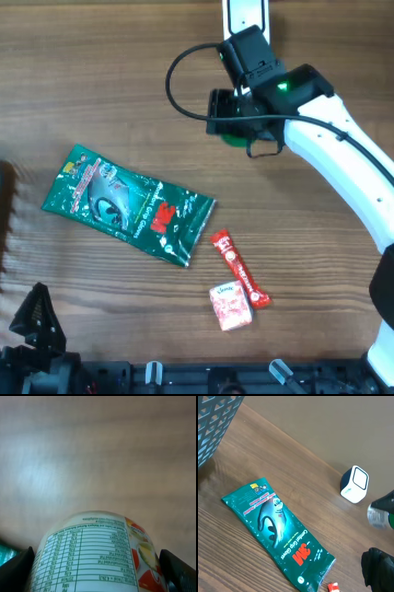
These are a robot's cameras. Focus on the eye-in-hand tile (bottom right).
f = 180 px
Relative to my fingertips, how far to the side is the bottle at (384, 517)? For the bottle at (384, 517): 9 inches to the right.
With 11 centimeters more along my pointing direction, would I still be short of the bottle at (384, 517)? Yes
